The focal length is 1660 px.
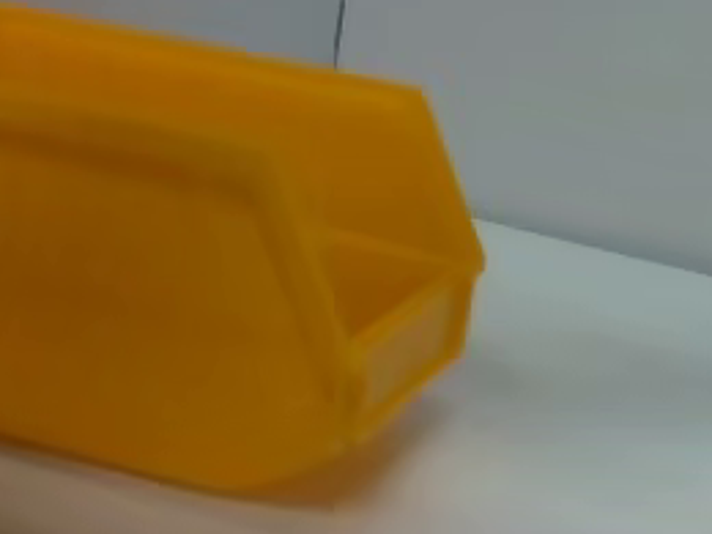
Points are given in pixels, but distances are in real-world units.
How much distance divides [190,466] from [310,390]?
5.3cm

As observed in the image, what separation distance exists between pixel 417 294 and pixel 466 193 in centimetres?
37.6

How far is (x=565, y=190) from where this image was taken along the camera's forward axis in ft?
3.007

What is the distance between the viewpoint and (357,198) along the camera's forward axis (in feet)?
2.063

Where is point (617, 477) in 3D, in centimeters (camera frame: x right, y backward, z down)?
(9.4, -60.0, 7.6)

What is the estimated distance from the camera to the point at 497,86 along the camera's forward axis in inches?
36.24

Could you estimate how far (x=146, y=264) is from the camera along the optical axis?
0.523 m

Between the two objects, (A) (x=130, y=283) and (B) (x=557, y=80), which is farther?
(B) (x=557, y=80)

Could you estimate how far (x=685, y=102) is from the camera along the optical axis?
0.877 m

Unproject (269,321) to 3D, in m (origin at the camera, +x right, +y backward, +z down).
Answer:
(-0.026, -0.512, 0.017)

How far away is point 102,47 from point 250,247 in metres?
0.181

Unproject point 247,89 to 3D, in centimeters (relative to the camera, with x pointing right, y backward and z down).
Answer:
(-4.1, -63.5, -6.8)

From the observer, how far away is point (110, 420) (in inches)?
21.49

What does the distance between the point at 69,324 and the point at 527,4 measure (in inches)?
17.23

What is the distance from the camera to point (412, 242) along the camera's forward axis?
626mm

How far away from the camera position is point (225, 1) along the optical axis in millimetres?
841

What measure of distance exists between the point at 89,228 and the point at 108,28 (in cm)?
15.6

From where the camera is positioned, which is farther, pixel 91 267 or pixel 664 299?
pixel 664 299

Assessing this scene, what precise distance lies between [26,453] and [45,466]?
1.1 cm

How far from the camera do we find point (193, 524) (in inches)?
20.65

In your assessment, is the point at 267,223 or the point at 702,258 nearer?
the point at 267,223
